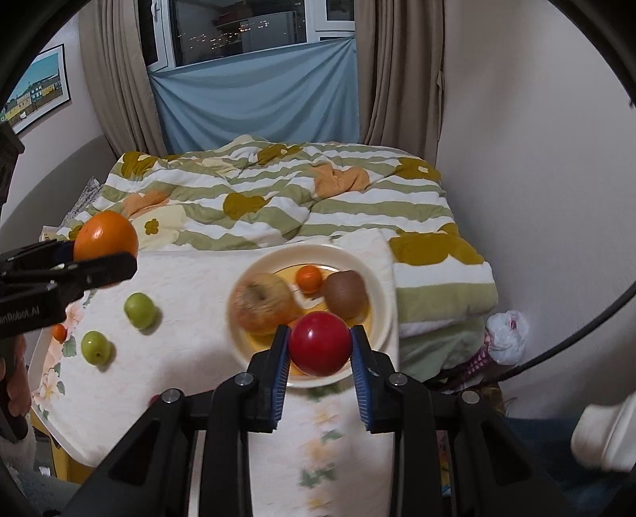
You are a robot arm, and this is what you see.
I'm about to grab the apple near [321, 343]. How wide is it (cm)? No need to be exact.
3 cm.
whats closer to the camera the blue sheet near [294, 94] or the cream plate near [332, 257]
The cream plate.
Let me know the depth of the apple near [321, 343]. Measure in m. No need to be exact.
0.10 m.
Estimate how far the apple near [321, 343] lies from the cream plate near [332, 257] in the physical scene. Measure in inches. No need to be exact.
10 in.
